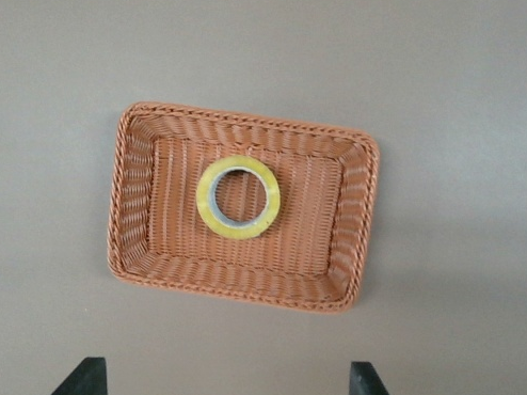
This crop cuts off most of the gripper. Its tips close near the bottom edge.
Input: up or down in the cam view to aim at the yellowish tape roll located at (226,227)
Answer in a sentence.
Output: To line up on the yellowish tape roll located at (226,227), the camera view shows the gripper should go up.
Input: does the gripper need to shift left to line up with the yellowish tape roll located at (226,227)
Output: yes
Input: remaining end effector advance to the yellowish tape roll located at (226,227) (cm)? Answer in a sentence.
Output: The yellowish tape roll located at (226,227) lies ahead of the gripper tips, along the gripper axis, by 42.1cm.
